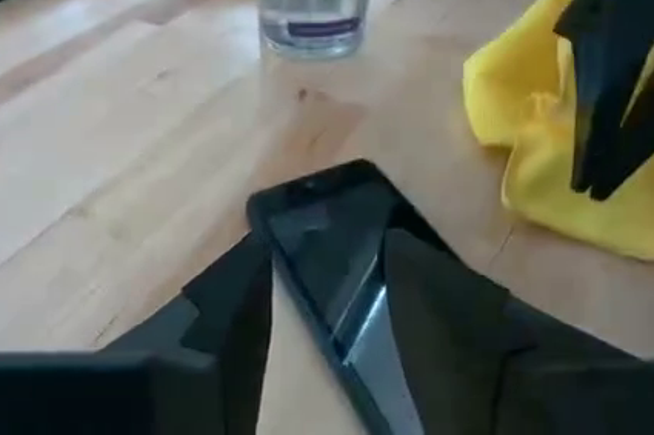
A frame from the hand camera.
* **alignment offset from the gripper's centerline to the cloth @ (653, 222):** right 15.9cm, then down 4.7cm
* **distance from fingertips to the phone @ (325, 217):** 13.9cm
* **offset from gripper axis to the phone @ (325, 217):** right 1.0cm, then down 5.4cm
